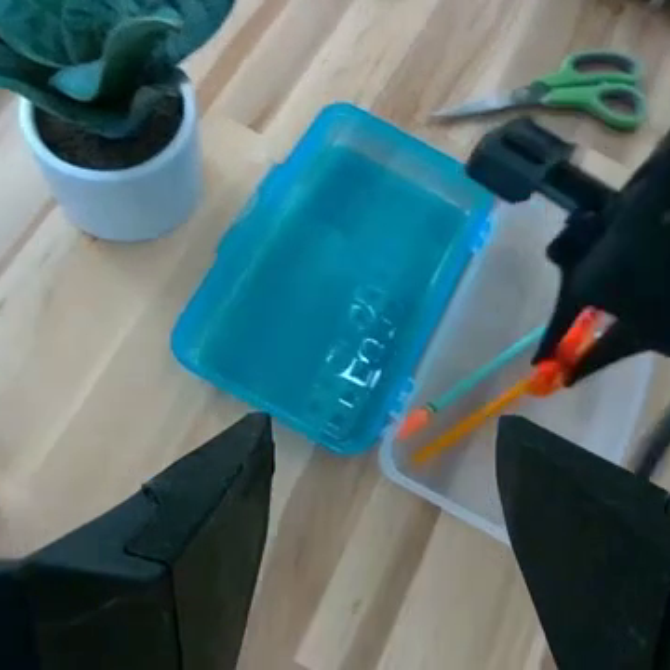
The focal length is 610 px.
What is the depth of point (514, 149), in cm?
27.7
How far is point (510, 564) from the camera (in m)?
0.36
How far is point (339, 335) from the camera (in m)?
0.39
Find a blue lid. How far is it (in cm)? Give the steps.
Location: (313, 309)
Opposite edges: (238, 221), (435, 326)
Size in the image = sqrt((435 - 238)^2 + (326 - 221)^2) = 223 px
Real size ≈ 14.3 cm
Distance = focal length * real size / size in the image = 610 * 14.3 / 223 = 39.1 cm
